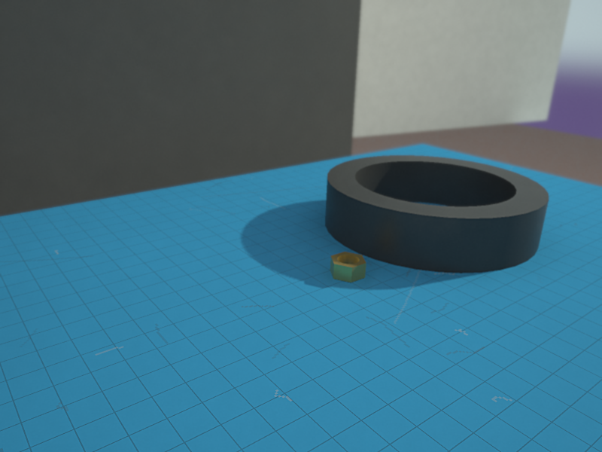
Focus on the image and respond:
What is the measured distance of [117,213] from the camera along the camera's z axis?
0.26 m

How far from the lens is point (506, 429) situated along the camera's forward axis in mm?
127

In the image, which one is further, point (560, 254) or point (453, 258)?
point (560, 254)

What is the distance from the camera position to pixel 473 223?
0.20 m

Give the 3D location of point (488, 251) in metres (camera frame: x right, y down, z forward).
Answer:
(0.076, 0.010, 0.205)

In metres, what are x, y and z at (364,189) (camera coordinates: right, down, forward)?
(0.029, -0.017, 0.230)

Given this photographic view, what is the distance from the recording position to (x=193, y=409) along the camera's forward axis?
13.0cm

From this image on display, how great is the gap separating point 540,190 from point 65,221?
0.750 ft

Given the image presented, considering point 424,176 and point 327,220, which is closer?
point 327,220

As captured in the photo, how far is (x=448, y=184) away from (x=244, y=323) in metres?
0.16

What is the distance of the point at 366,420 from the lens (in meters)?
0.13

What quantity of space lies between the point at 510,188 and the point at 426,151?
0.17m

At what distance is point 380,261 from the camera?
21.6 centimetres

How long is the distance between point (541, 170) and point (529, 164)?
0.15 m

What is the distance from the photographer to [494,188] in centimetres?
26.1

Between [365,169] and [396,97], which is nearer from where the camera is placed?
[365,169]

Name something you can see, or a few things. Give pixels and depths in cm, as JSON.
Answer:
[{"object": "nut", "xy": [347, 270], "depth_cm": 19.5}]

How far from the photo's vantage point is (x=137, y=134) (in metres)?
0.38
